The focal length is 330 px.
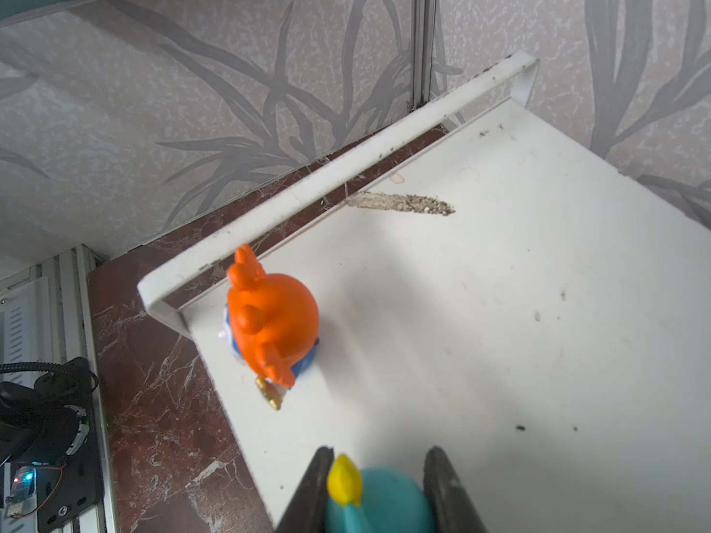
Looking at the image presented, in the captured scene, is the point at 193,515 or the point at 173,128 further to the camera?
the point at 173,128

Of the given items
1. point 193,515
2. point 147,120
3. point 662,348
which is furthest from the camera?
point 147,120

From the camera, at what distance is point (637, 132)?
375 mm

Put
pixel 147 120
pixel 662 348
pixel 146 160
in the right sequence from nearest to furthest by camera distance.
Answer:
pixel 662 348
pixel 147 120
pixel 146 160

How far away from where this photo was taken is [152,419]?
46.5cm

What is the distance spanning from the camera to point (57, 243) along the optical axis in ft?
2.031

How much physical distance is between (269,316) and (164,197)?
665 mm

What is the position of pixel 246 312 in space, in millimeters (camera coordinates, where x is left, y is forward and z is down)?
(28, 85, 11)

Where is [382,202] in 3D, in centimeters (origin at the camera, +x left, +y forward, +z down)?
(-1.3, 15.8, -2.8)

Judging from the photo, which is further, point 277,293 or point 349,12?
point 349,12

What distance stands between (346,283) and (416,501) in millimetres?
79

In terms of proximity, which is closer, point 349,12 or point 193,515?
point 193,515

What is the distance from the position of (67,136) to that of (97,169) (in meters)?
0.059

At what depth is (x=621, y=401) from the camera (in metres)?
0.104

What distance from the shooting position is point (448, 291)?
0.131m

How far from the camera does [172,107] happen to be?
0.547 m

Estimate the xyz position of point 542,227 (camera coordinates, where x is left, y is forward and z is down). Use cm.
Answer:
(-8.2, 13.9, -1.6)

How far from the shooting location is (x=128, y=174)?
1.936 ft

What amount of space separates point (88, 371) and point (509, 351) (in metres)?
0.602

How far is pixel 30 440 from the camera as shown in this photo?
391 millimetres

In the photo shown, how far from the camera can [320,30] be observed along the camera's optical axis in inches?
22.13

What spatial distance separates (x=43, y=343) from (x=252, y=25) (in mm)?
566

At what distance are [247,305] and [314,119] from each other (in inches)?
25.81
